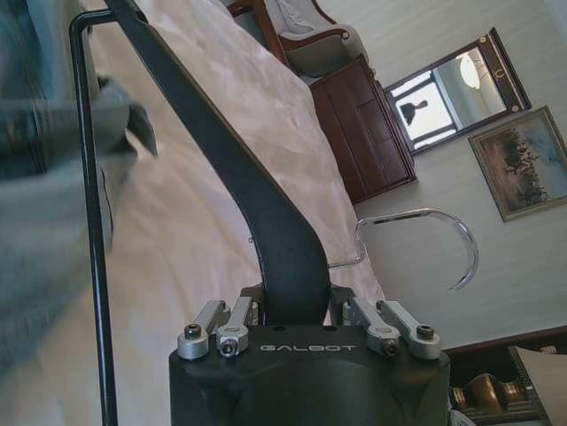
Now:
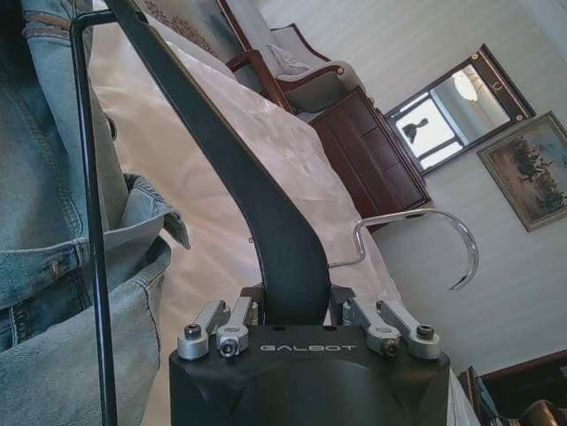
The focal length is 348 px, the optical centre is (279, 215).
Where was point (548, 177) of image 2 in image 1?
[532, 171]
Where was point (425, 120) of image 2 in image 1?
[425, 102]
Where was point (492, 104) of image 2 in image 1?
[491, 91]
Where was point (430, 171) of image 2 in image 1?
[420, 151]
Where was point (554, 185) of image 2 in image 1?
[536, 180]
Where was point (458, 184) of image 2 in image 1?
[445, 167]
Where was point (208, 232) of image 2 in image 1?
[181, 156]
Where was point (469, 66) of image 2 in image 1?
[476, 49]
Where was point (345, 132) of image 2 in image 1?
[341, 101]
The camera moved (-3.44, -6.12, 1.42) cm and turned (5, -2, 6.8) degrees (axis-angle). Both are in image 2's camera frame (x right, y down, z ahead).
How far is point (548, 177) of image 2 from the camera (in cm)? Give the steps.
Same point in image 1: (532, 171)
Lens distortion: small
Without the rotation = (532, 171) rotated by (-5, 2, -6.8) degrees = (543, 170)
Parallax in y = 170 - 177 = -7 px, too small to triangulate
Estimated depth: about 283.4 cm
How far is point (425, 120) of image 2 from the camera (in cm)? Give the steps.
Same point in image 1: (425, 102)
Lens distortion: small
Without the rotation = (425, 102) rotated by (-5, 2, -6.8) degrees = (423, 116)
Parallax in y = 116 - 120 = -4 px, too small to triangulate
Estimated depth: about 319.9 cm
